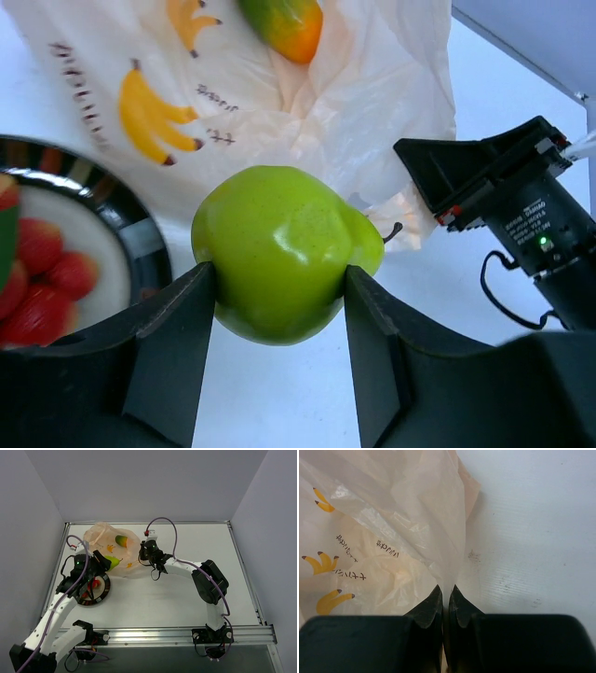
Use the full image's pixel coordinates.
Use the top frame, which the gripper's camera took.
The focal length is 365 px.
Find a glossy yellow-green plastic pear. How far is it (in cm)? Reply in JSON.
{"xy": [280, 252], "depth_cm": 13.2}
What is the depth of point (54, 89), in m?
0.292
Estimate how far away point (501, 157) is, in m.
0.251
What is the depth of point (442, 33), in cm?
30.2
